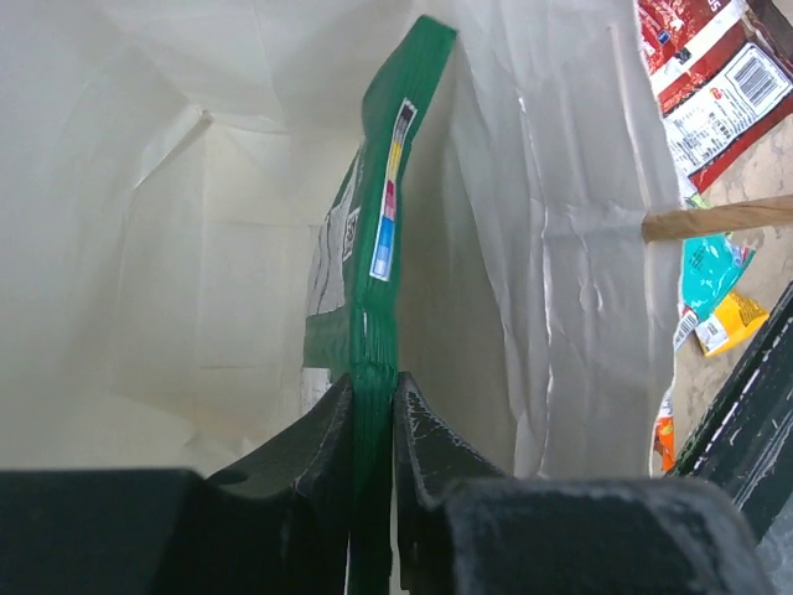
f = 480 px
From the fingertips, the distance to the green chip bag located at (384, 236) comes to 0.04 metres.
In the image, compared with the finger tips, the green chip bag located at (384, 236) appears higher.
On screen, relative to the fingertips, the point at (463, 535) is lower.
